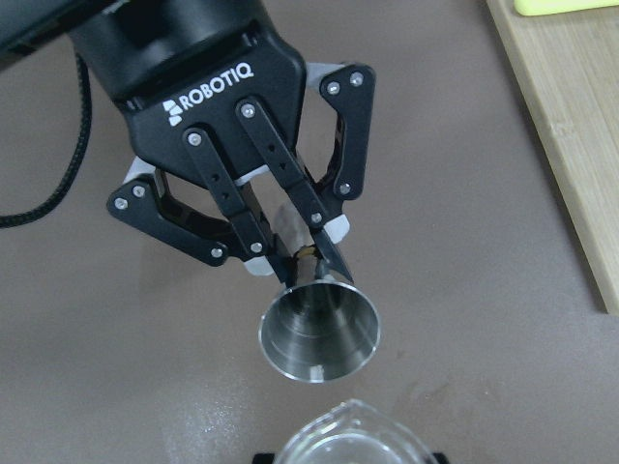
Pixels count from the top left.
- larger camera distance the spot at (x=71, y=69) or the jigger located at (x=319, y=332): spot at (x=71, y=69)
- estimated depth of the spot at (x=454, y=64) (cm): 35.4
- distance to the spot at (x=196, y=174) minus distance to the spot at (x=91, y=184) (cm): -19.2
